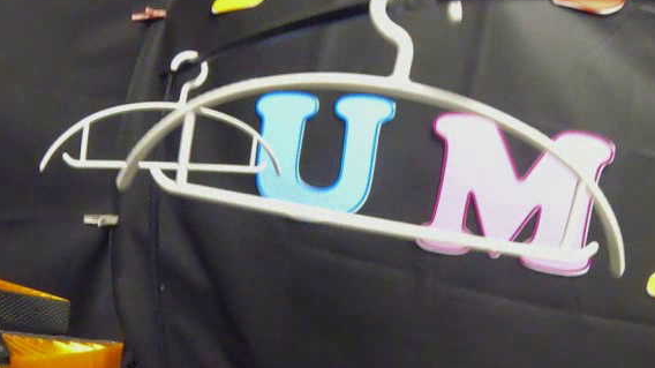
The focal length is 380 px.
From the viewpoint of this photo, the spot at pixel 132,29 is 904 millimeters away.
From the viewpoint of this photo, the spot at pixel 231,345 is 853 millimeters away.
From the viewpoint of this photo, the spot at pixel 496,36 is 623 millimeters away.
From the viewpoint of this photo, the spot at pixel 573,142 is 558 millimeters away.
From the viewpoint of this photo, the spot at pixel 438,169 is 659 millimeters away.
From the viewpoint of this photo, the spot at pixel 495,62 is 624 millimeters away.
